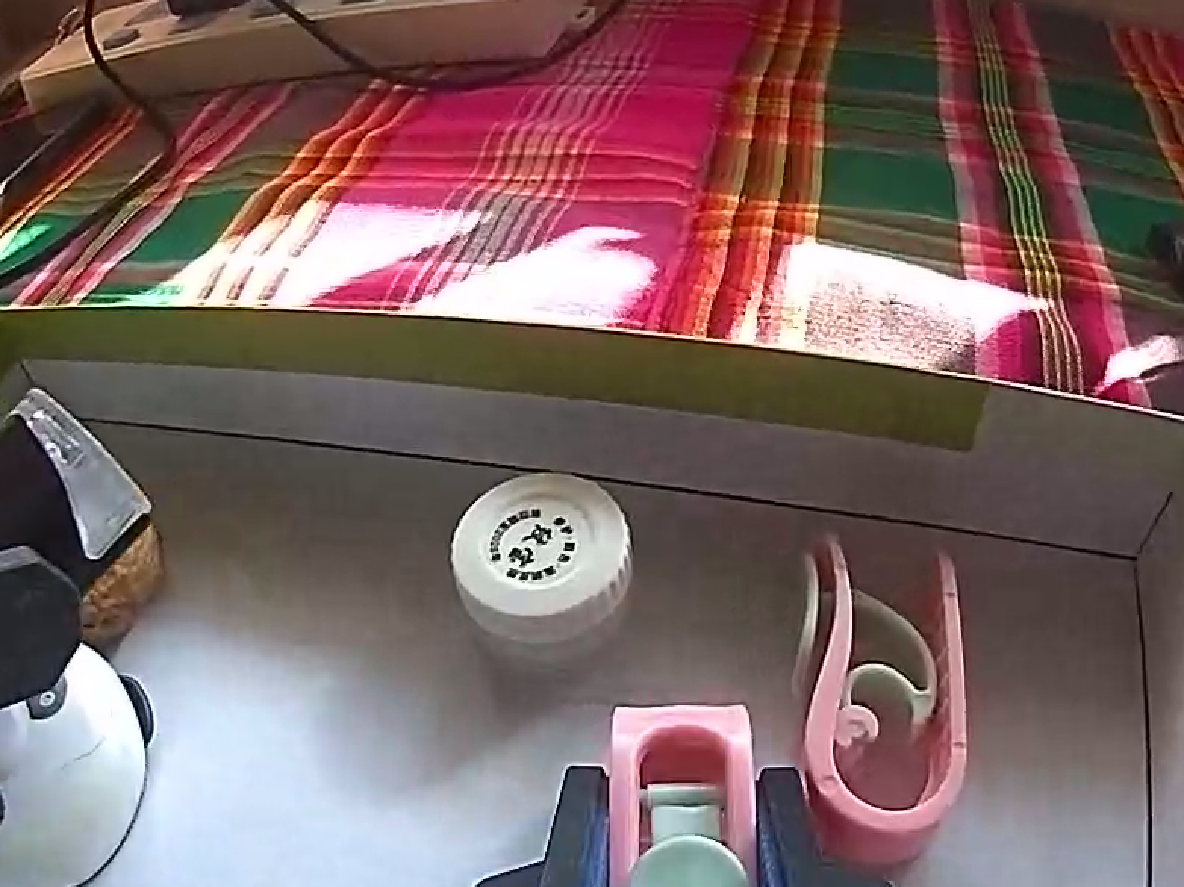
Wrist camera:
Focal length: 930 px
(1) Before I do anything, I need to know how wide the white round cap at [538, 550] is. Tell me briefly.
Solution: The estimated width of the white round cap at [538, 550] is 0.026m.
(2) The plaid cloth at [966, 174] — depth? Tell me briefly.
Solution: The estimated depth of the plaid cloth at [966, 174] from the camera is 0.236m.
